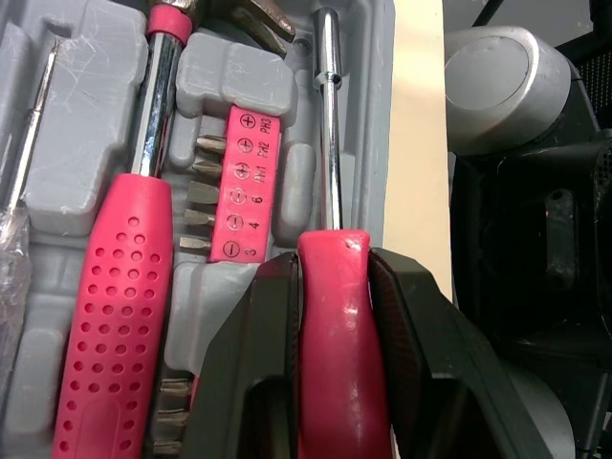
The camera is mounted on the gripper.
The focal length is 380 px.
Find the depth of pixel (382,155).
About 123 mm.
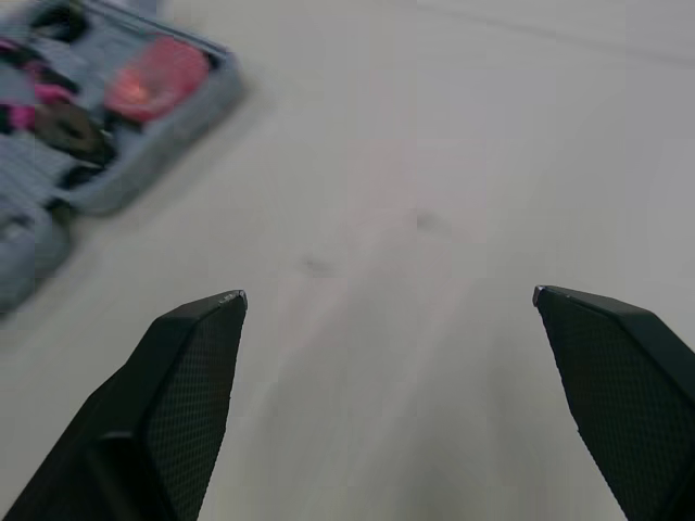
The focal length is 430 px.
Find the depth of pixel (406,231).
About 195 mm.
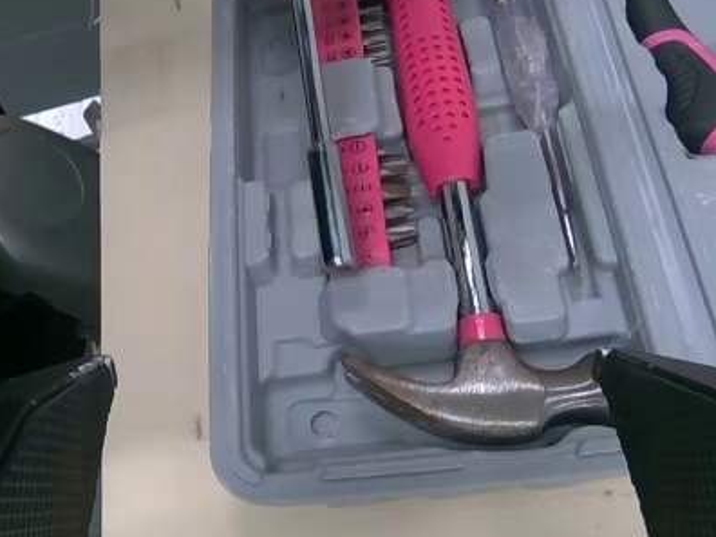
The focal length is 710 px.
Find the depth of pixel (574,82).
About 221 mm.
